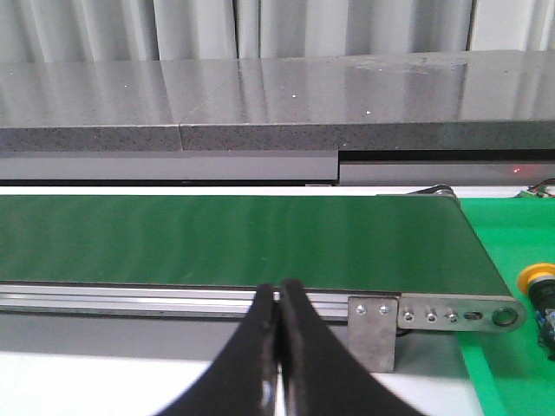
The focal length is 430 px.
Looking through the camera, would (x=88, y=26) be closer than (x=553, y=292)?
No

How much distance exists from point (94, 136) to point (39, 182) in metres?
0.136

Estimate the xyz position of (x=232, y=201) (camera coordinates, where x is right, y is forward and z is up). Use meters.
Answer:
(-0.043, 0.434, -0.004)

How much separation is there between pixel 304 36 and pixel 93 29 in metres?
0.601

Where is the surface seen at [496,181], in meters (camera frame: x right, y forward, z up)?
(0.310, 0.602, 0.023)

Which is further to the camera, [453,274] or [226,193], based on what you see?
[226,193]

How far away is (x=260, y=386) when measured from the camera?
68 mm

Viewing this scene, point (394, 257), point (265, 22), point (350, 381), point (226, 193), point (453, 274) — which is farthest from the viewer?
point (265, 22)

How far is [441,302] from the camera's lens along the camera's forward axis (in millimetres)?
289

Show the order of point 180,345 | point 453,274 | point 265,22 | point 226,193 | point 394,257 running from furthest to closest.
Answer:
1. point 265,22
2. point 226,193
3. point 180,345
4. point 394,257
5. point 453,274

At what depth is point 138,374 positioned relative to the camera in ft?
1.092

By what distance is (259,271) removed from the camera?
32.6cm

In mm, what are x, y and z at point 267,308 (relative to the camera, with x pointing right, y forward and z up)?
(-2, 96, -25)

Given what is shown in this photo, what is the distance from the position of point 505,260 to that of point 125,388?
0.375 m

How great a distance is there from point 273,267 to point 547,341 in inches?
8.41

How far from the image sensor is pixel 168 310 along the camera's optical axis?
0.325 m

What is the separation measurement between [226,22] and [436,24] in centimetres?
55.5

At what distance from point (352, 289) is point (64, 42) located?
128.5cm

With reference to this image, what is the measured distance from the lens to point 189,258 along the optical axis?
1.134 feet

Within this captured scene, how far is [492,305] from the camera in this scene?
285mm

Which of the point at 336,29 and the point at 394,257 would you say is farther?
the point at 336,29

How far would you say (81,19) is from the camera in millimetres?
1238

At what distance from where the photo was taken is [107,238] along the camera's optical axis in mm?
381
